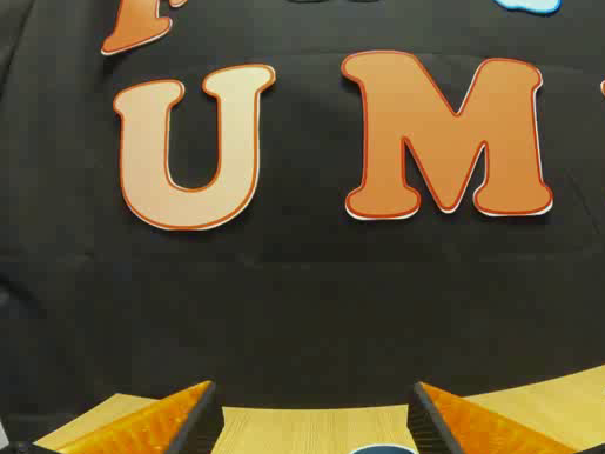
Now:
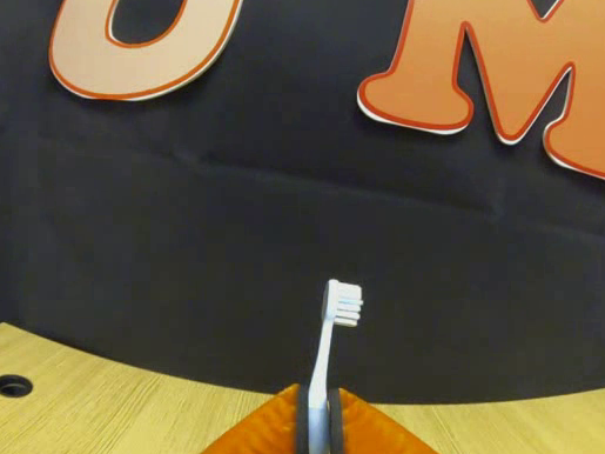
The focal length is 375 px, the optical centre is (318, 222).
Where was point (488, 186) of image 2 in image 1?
[444, 243]
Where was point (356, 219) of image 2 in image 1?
[360, 278]
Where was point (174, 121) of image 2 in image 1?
[231, 238]
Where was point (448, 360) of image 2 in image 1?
[448, 361]
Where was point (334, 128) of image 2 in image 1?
[334, 227]
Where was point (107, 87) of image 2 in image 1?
[180, 221]
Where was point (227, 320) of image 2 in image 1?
[294, 354]
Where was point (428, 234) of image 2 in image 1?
[408, 280]
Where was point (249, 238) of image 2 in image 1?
[298, 300]
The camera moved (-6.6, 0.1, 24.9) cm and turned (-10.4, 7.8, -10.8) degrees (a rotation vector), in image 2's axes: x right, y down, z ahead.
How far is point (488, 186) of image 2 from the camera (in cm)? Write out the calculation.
In image 1: (444, 243)
Lens distortion: too large to triangulate
Depth by eye: about 38.6 cm
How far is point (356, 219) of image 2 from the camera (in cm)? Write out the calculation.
In image 1: (360, 278)
Lens distortion: too large to triangulate
Depth by eye: about 39.4 cm
